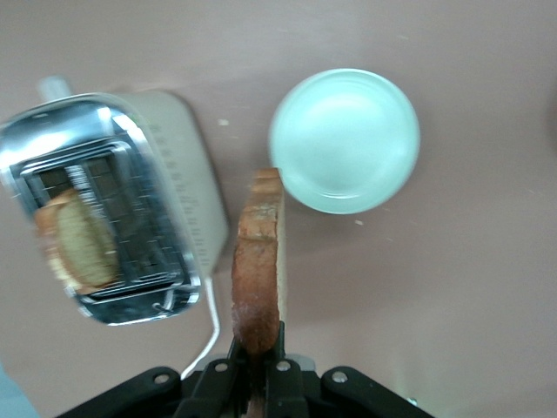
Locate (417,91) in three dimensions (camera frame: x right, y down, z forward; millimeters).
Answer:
(185, -165, 457)

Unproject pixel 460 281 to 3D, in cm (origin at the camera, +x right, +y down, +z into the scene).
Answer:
(29.9, 11.5, 55.8)

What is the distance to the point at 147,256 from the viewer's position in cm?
37.7

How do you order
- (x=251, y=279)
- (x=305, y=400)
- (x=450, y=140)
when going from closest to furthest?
(x=305, y=400) < (x=251, y=279) < (x=450, y=140)

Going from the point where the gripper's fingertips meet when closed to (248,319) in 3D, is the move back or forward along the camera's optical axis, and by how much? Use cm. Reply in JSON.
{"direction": "back", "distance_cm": 3.3}

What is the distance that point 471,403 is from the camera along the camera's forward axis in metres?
0.651

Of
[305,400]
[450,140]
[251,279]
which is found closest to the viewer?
[305,400]

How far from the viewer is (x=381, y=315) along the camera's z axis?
0.588 metres

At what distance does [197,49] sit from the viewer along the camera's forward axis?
450mm

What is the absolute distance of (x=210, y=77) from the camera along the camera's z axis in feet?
1.514

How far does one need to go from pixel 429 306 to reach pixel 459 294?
0.176 feet

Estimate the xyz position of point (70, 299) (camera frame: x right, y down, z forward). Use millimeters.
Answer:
(-381, 155, 602)

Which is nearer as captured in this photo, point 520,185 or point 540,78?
point 540,78

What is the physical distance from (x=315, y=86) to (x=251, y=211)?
33.7 cm

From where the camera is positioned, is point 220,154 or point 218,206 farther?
point 220,154

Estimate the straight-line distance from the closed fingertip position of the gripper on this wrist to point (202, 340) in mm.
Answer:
510

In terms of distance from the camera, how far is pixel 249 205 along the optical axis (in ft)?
0.523

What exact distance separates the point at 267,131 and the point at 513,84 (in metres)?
0.338

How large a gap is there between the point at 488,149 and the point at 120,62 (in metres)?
0.531

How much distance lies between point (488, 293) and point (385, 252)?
0.642 feet

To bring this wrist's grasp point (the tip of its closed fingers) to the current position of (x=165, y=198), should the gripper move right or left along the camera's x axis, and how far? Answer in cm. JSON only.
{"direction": "left", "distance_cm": 10.4}

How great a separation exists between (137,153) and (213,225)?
5.61 inches

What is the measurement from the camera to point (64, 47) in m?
0.455

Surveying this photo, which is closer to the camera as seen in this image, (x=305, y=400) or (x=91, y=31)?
(x=305, y=400)

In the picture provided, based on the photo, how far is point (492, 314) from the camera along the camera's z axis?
57.8cm

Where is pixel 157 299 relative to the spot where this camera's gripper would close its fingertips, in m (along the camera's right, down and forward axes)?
(-0.127, 0.034, 0.211)

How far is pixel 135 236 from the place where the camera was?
370mm
